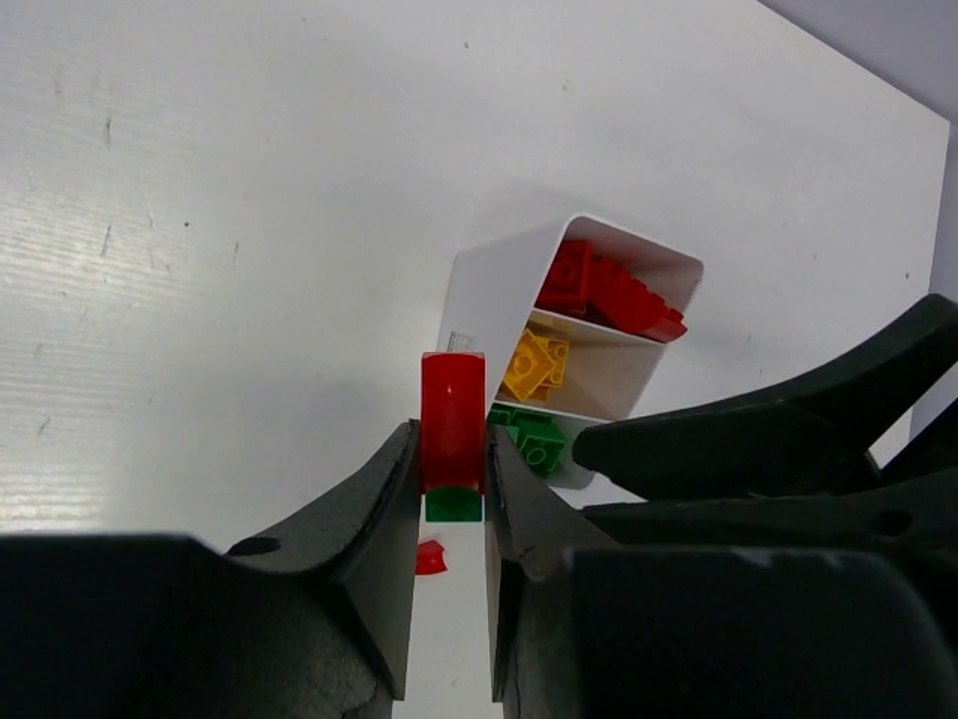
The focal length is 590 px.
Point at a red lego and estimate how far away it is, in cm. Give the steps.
Pixel: (454, 375)
Edges: (452, 352), (452, 486)
Size in pixels = 486 - 352 = 134 px
Real size ≈ 3.2 cm
Depth = focal length · real size / size in pixels = 590 · 3.2 / 134 = 14.1 cm
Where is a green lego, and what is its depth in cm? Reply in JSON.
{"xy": [446, 502], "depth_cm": 14.2}
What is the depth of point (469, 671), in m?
0.422
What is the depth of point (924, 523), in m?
0.117
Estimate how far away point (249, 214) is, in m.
0.339
